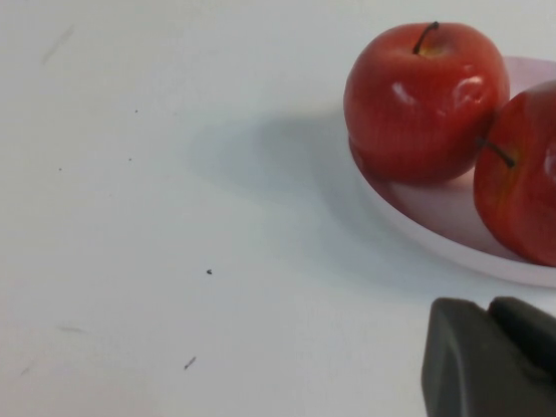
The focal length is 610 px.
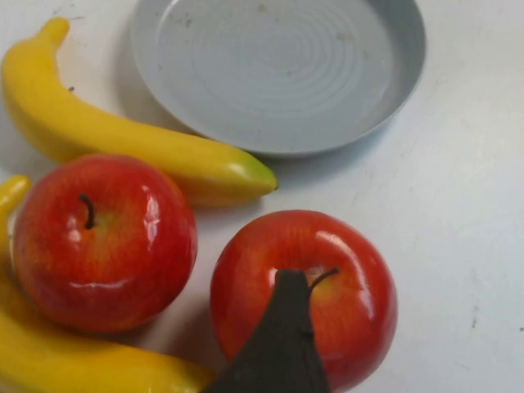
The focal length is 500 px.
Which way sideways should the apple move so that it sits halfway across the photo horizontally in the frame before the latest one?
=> left
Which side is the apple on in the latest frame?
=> left
